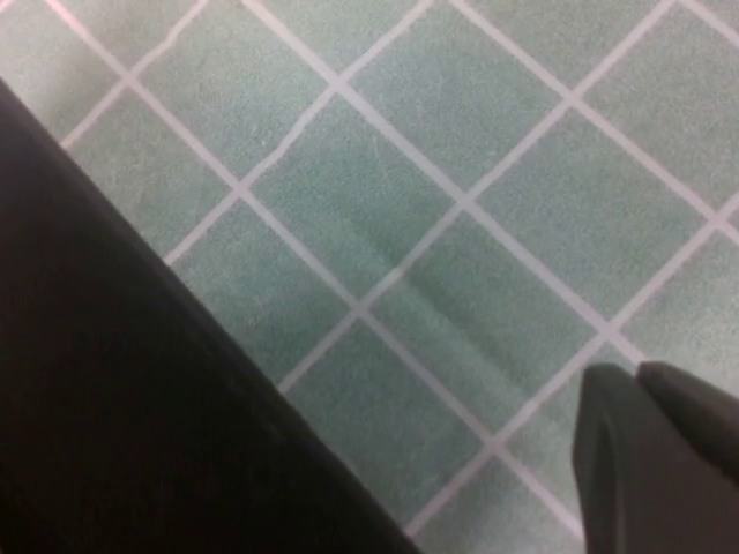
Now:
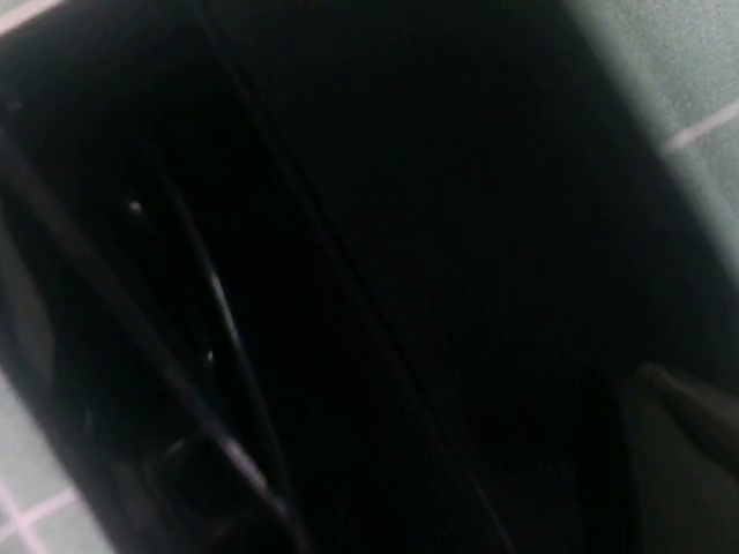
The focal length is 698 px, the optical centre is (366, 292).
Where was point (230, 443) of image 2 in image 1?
out of view
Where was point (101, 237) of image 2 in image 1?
out of view
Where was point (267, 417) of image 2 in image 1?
out of view
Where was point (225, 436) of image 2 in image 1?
out of view
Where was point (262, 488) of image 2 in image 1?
out of view
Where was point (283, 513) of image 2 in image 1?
out of view
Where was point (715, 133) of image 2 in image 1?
[410, 269]
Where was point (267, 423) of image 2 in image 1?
out of view
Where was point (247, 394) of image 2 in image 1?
out of view
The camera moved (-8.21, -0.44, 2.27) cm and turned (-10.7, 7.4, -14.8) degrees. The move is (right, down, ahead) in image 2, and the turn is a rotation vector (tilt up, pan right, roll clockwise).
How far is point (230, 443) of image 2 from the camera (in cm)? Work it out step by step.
In image 1: out of view, so can't triangulate
Depth by eye ≈ 15.7 cm
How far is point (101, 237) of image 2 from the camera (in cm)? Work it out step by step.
In image 1: out of view, so can't triangulate
Depth by eye ≈ 15.5 cm
